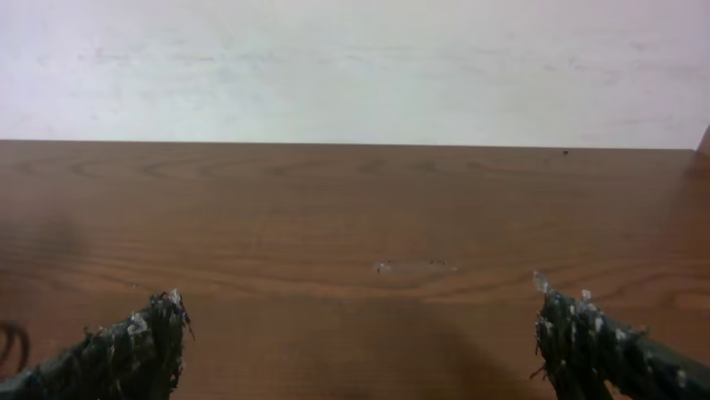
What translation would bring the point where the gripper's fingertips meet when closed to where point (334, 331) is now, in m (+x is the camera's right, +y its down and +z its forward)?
(-0.014, 0.073, 0.197)

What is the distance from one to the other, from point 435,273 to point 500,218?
13.6 cm

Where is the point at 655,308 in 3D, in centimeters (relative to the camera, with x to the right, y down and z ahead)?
(26.6, 9.7, 31.3)

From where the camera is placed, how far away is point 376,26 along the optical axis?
0.526 metres

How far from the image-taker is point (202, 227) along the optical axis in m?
0.413

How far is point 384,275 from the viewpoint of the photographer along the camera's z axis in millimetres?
348

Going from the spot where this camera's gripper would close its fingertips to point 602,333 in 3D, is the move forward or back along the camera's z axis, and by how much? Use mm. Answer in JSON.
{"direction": "back", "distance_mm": 23}

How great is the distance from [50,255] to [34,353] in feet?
0.438

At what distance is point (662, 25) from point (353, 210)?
0.519 metres

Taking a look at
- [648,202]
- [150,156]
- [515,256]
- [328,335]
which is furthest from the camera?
[150,156]

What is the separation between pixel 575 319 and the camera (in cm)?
8.0

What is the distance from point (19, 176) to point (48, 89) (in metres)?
0.165

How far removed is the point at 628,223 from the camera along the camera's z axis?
0.420 meters

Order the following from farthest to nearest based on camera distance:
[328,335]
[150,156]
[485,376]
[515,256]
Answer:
[150,156]
[515,256]
[328,335]
[485,376]

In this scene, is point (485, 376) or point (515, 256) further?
point (515, 256)

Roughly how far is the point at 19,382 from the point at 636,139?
766 mm

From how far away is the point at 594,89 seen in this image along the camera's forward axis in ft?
1.831

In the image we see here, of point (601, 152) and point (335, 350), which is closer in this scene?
point (335, 350)

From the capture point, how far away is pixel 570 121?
0.586 m

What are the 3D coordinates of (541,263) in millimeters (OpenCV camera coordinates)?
(192, 66, 361)

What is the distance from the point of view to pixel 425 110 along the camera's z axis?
1.922 feet

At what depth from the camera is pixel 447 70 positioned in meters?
0.553

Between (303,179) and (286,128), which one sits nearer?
(303,179)

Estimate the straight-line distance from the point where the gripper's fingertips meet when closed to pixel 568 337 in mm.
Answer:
52

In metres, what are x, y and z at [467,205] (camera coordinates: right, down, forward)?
(0.146, 0.009, 0.455)

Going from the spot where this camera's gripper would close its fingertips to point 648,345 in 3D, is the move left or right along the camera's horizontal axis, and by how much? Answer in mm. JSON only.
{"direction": "right", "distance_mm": 54}
